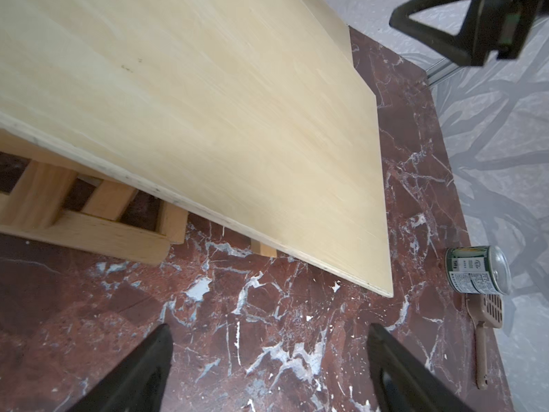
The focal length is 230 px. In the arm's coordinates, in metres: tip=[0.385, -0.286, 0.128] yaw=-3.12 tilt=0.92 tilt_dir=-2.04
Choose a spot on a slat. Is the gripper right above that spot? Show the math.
Slat: at (112, 196)
Going straight down, the gripper lands at: (194, 308)
Offset right in the picture ≈ -0.067 m
Offset up in the picture ≈ 0.069 m
Picture right, in the arm's axes = (cos(yaw), sin(yaw)) = (cos(-3.12), sin(-3.12)) = (-1.000, -0.022)
Picture up, in the arm's axes = (-sin(yaw), cos(yaw)) = (0.022, -1.000)
Move = offset right × picture right + offset up × picture up = -0.067 × (-1.000, -0.022) + 0.069 × (0.022, -1.000) = (0.069, -0.068) m
Target = tip + move = (0.385, -0.286) + (0.069, -0.068) = (0.454, -0.354) m
Distance to move = √(0.069² + (-0.068)²) = 0.097 m
Lined up (within 0.02 m)? 0.097 ≥ 0.02, so no
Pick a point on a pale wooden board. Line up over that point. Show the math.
Pale wooden board: at (207, 97)
Going straight down, the gripper lands at: (194, 308)
Offset right in the picture ≈ -0.022 m (measured in the arm's xy plane; from this camera angle, the point appears right of the landing spot)
Offset up in the picture ≈ 0.133 m
Picture right, in the arm's axes = (cos(yaw), sin(yaw)) = (cos(-3.12), sin(-3.12)) = (-1.000, -0.022)
Picture up, in the arm's axes = (-sin(yaw), cos(yaw)) = (0.022, -1.000)
Move = offset right × picture right + offset up × picture up = -0.022 × (-1.000, -0.022) + 0.133 × (0.022, -1.000) = (0.025, -0.133) m
Target = tip + move = (0.385, -0.286) + (0.025, -0.133) = (0.410, -0.419) m
Distance to move = √(0.025² + (-0.133)²) = 0.135 m
Lined up before the move (within 0.02 m)? 0.135 ≥ 0.02, so no
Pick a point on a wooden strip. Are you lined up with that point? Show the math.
Wooden strip: at (41, 190)
Going straight down, the gripper lands at: (194, 308)
Offset right in the picture ≈ -0.098 m
Offset up in the picture ≈ 0.062 m
Picture right, in the arm's axes = (cos(yaw), sin(yaw)) = (cos(-3.12), sin(-3.12)) = (-1.000, -0.022)
Picture up, in the arm's axes = (-sin(yaw), cos(yaw)) = (0.022, -1.000)
Move = offset right × picture right + offset up × picture up = -0.098 × (-1.000, -0.022) + 0.062 × (0.022, -1.000) = (0.099, -0.060) m
Target = tip + move = (0.385, -0.286) + (0.099, -0.060) = (0.484, -0.346) m
Distance to move = √(0.099² + (-0.060)²) = 0.116 m
Lined up (within 0.02 m)? 0.116 ≥ 0.02, so no
